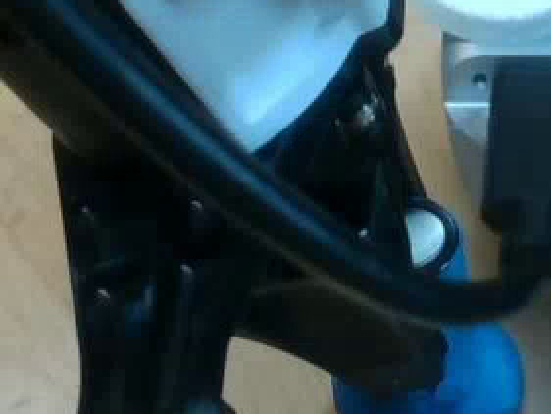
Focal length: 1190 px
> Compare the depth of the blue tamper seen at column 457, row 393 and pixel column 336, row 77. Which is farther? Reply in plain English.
Probably the blue tamper seen at column 457, row 393.
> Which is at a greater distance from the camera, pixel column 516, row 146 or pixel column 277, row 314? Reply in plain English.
That would be pixel column 277, row 314.
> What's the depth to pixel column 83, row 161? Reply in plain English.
The depth is 21.9 cm.
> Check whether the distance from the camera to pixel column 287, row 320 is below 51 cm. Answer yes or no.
yes
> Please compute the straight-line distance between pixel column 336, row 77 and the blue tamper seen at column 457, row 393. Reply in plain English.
Around 11.2 cm, point to point.
